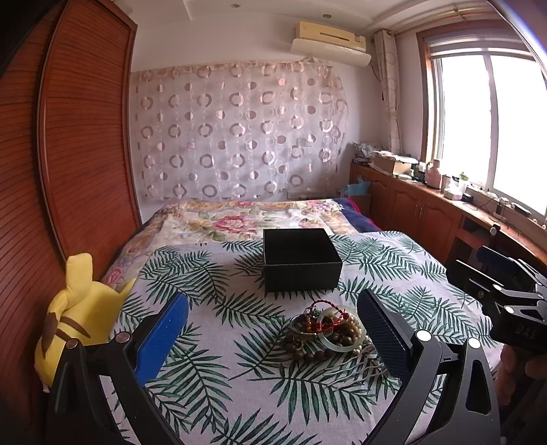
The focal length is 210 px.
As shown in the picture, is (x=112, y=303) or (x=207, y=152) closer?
(x=112, y=303)

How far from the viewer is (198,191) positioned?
6.912ft

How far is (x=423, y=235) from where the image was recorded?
129.4cm

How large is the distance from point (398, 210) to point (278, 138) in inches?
53.12

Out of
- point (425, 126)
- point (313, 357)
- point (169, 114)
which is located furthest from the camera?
point (169, 114)

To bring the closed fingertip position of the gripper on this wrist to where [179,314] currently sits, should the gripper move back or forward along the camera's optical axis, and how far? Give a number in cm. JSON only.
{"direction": "back", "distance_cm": 3.1}

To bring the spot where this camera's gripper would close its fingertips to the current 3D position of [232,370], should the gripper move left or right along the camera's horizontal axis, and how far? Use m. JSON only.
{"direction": "left", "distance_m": 0.050}

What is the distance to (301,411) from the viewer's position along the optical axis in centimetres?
16.5

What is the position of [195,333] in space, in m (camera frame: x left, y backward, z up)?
(0.110, -0.261, -0.143)

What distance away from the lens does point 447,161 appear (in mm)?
1421

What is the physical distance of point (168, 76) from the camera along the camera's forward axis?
58.81 inches

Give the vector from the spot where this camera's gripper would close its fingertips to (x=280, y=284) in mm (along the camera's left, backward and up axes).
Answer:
(-12, -206, -50)

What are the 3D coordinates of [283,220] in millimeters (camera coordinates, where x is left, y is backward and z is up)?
(-66, -1309, 78)

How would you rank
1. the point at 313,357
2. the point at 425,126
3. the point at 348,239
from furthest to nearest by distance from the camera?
the point at 425,126 → the point at 348,239 → the point at 313,357

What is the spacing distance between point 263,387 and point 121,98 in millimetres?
1445

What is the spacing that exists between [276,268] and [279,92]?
6.818 feet

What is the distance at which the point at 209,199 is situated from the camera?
85.10 inches

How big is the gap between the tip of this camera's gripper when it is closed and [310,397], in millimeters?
164

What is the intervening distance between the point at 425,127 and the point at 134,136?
2933 millimetres

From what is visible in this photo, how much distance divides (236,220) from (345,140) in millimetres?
1623

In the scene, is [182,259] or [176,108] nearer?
[182,259]

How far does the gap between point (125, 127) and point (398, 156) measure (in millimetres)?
2149

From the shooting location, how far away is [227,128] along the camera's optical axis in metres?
1.877

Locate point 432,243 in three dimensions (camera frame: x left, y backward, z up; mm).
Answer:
(-1150, -1203, -78)

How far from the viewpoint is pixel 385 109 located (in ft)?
5.806

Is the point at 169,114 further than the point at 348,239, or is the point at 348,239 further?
the point at 169,114

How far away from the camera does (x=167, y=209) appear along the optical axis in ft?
4.295
